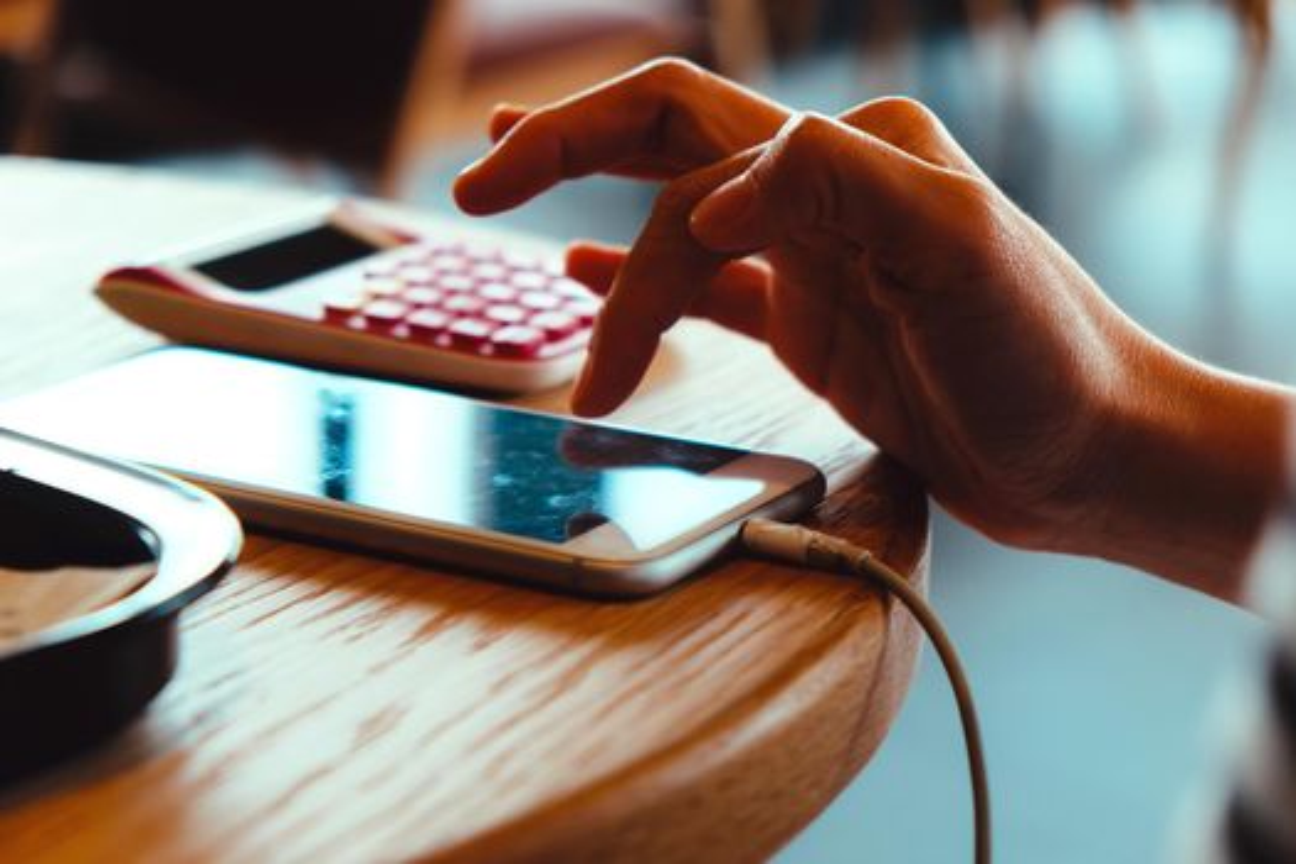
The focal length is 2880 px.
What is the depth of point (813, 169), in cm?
64.0
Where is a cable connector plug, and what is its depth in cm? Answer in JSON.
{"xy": [803, 546], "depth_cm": 62.6}
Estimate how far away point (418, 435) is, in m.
0.673
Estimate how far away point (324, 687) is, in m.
0.579
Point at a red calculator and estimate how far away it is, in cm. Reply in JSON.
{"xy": [369, 302], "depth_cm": 75.2}
